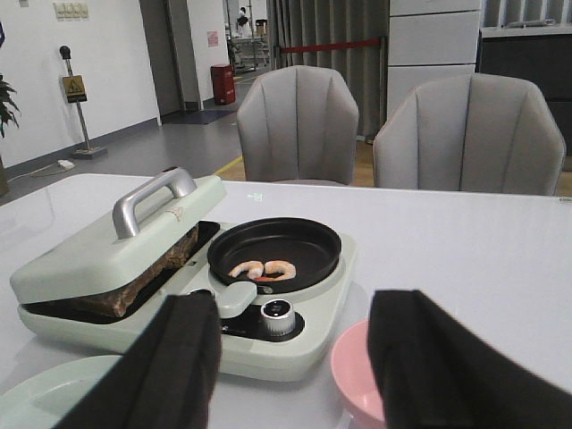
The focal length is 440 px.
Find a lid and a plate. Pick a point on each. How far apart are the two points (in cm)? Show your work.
Lid: at (94, 261), depth: about 43.1 cm
Plate: at (37, 404), depth: about 42.9 cm
Difference in the image plane: about 14.8 cm
Depth difference = 43.1 - 42.9 = 0.2 cm
Total distance = sqrt(difference in the image plane^2 + depth difference^2) = sqrt(14.8^2 + 0.2^2) = 14.8 cm
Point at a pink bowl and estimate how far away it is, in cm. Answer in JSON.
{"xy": [350, 364], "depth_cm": 39.8}
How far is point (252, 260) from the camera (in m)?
0.554
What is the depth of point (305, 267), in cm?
52.8
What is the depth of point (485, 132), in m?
1.231
